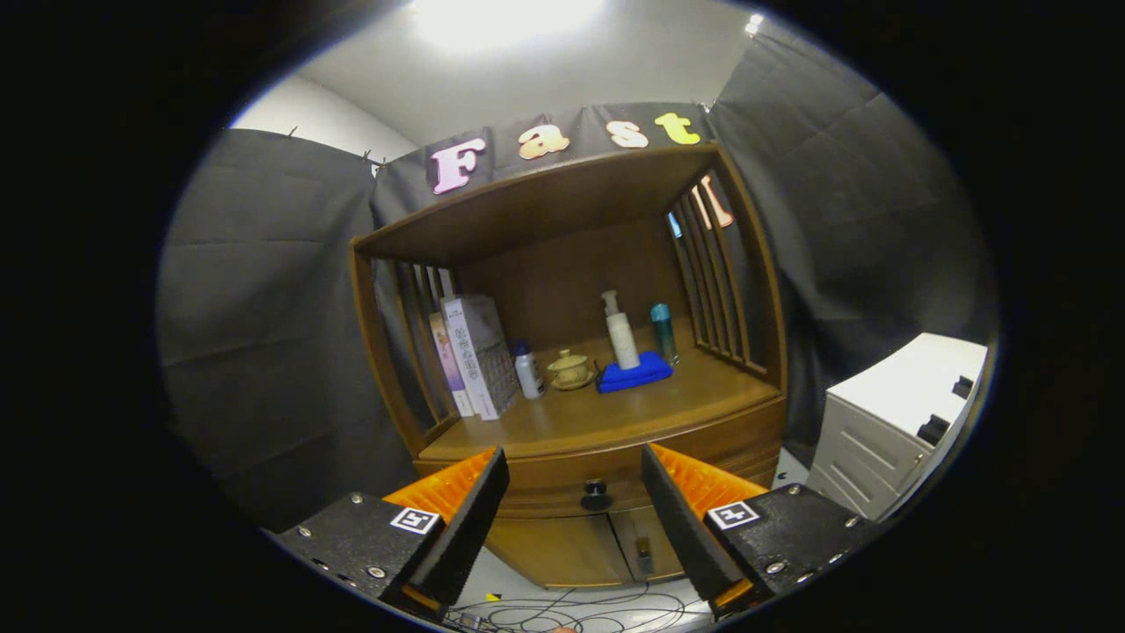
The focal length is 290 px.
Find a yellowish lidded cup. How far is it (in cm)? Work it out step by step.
Location: (569, 370)
Endpoints: (549, 373), (593, 364)
Size in pixels = √((593 − 549)² + (373 − 364)²) = 45 px
Real size ≈ 8.8 cm
Depth = focal length × real size ÷ size in pixels = 290 × 8.8 ÷ 45 = 56.7 cm
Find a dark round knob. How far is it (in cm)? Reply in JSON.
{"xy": [595, 495], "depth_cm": 29.4}
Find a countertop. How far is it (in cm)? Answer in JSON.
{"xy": [606, 409], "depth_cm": 42.6}
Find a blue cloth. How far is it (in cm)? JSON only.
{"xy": [635, 373], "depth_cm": 50.8}
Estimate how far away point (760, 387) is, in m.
0.333
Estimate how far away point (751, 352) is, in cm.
38.7
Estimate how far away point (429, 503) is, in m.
0.077
